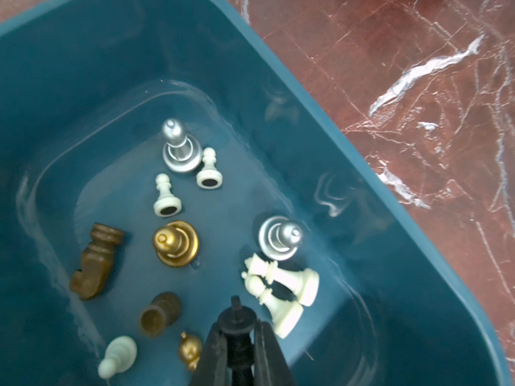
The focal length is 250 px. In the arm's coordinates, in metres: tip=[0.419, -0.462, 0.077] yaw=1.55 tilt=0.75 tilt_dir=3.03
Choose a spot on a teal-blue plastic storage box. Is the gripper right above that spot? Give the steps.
Teal-blue plastic storage box: at (3, 56)
Going straight down, the gripper lands at: (240, 330)
Gap right in the picture ≈ -0.106 m
Gap up in the picture ≈ 0.107 m
Picture right, in the arm's axes = (cos(yaw), sin(yaw)) = (cos(1.55), sin(1.55)) = (0.021, 1.000)
Picture up, in the arm's axes = (-sin(yaw), cos(yaw)) = (-1.000, 0.021)
Move = gap right · picture right + gap up · picture up = -0.106 · (0.021, 1.000) + 0.107 · (-1.000, 0.021) = (-0.109, -0.104) m
New position = tip + move = (0.419, -0.462) + (-0.109, -0.104) = (0.310, -0.566) m
Length of the move = √((-0.109)² + (-0.104)²) = 0.151 m
Lined up (within 0.02 m)? 0.151 ≥ 0.02, so no
